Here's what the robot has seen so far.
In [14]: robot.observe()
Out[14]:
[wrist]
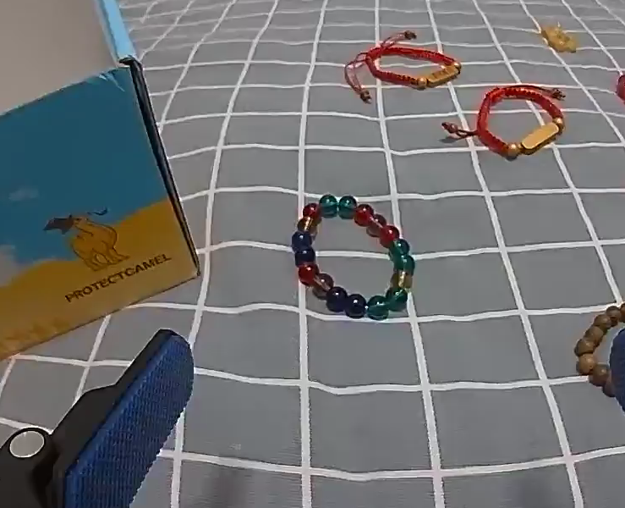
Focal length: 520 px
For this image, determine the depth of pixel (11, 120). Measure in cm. Around 15.3 centimeters
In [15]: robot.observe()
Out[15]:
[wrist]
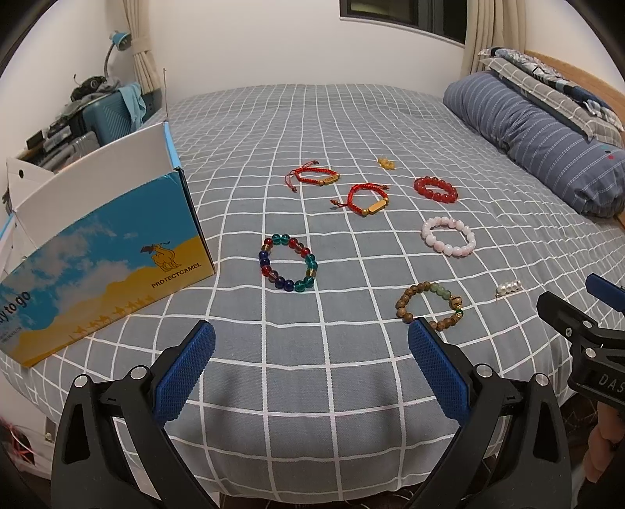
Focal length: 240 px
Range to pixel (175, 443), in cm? Around 11.4 centimeters
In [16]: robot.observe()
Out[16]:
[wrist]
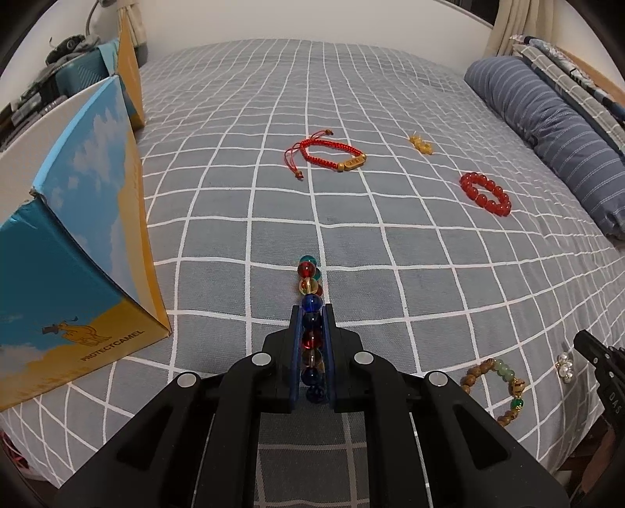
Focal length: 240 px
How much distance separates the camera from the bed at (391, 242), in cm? Around 16.9 centimeters
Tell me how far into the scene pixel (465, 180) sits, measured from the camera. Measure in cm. Around 23.1 centimeters
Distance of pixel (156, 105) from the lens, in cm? Around 37.6 centimeters
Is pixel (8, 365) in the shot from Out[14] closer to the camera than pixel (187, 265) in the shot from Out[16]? No
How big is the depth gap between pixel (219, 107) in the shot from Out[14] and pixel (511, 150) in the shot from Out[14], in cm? Around 6.2 centimeters
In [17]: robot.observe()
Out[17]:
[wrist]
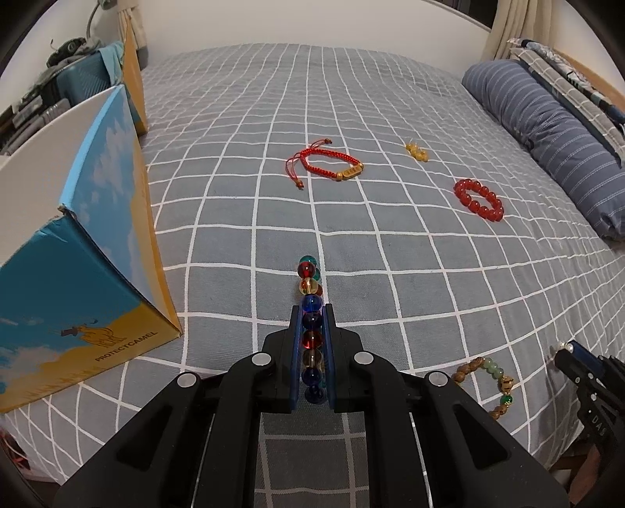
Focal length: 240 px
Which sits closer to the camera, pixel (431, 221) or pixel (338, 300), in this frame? Pixel (338, 300)
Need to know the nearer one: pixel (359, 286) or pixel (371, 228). Pixel (359, 286)
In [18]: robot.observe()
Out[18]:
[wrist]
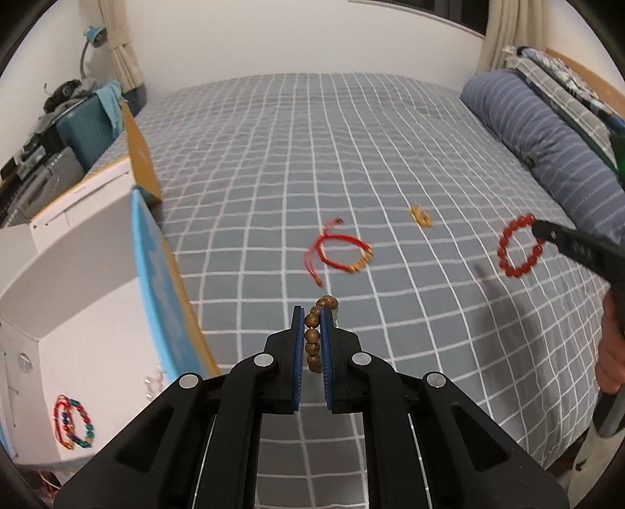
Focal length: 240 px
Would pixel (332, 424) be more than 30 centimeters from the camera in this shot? No
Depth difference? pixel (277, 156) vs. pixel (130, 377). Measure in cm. Around 27.5 centimeters
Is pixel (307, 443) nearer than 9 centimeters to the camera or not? No
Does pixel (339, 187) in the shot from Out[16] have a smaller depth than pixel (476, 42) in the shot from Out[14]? Yes
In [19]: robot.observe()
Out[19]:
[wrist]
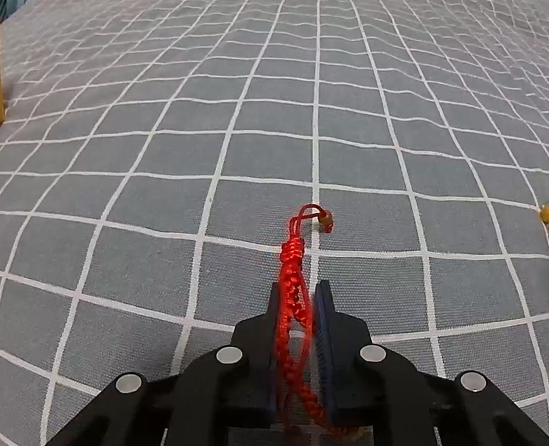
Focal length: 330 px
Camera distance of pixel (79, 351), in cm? Around 10.1 centimeters
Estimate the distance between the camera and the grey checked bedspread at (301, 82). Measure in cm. Around 22.4 centimeters
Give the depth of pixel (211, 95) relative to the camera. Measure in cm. Around 21.1 centimeters
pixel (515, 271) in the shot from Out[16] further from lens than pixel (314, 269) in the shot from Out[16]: Yes
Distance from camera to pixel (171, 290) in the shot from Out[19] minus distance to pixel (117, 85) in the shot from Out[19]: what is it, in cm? Around -11.0 centimeters
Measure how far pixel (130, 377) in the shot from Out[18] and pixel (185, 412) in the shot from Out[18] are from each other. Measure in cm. Around 23.6 centimeters
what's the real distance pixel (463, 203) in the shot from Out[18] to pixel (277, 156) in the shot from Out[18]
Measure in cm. Around 37.7 centimeters
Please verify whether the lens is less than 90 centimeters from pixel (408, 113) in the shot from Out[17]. Yes
